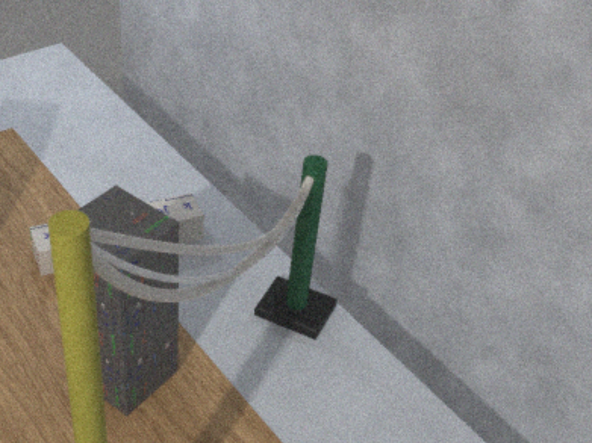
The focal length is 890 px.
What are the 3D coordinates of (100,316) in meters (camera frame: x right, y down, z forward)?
(-0.168, 0.082, 0.761)

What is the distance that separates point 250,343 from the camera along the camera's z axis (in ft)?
3.00

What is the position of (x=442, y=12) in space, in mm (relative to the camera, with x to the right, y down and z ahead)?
(138, -196, 837)

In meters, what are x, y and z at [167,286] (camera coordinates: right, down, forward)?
(-0.113, 0.057, 0.780)

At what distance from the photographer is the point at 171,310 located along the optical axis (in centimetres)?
80.8

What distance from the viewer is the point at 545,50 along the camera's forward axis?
0.76m

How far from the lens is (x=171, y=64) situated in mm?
1294

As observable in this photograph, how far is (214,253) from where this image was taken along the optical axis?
63.7 centimetres

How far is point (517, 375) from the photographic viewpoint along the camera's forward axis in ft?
3.09

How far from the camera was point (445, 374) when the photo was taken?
104.0 cm

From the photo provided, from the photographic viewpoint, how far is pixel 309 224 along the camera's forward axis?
85.4 centimetres

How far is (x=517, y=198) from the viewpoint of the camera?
2.783 feet
